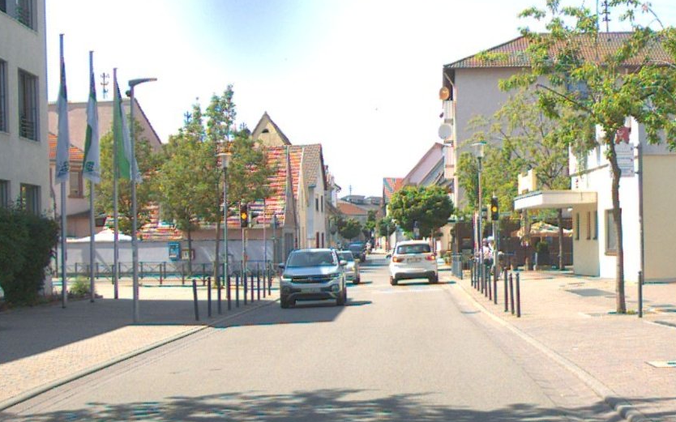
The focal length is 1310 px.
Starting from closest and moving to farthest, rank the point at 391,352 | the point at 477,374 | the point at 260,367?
the point at 477,374
the point at 260,367
the point at 391,352

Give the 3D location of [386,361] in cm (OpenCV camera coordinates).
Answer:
(59, 176, 1600)

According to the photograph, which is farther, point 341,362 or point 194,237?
point 194,237

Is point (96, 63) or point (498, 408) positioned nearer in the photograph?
point (498, 408)

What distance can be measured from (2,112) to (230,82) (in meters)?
16.7

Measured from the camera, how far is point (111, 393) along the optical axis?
13.9 m

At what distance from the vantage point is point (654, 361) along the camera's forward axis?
49.1ft

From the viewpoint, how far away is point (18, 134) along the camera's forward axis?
39669 mm

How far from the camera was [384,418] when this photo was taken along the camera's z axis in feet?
36.4

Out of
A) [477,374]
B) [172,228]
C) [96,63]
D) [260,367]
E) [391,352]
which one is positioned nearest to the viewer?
[477,374]

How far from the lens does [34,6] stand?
4243 centimetres

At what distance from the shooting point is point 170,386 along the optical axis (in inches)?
563

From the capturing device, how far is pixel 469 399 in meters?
12.3

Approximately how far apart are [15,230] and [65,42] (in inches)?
251

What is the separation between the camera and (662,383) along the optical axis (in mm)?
12937

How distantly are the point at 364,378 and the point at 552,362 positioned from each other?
3.07 metres

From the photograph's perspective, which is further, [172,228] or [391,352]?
[172,228]

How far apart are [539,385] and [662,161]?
1135 inches

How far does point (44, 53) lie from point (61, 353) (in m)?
25.3

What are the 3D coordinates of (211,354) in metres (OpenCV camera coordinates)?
(-1.74, 1.89, 18.28)

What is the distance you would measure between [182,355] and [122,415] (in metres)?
6.48

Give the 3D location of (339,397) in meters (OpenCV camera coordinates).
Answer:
(0.02, 1.71, 12.63)

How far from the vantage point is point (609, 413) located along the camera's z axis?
453 inches
